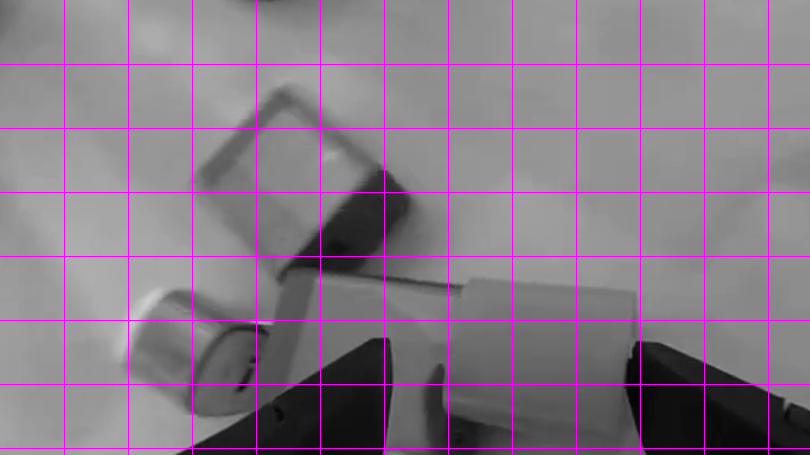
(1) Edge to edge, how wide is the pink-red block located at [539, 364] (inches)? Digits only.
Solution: 1.4
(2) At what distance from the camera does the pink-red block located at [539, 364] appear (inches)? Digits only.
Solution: 4.1
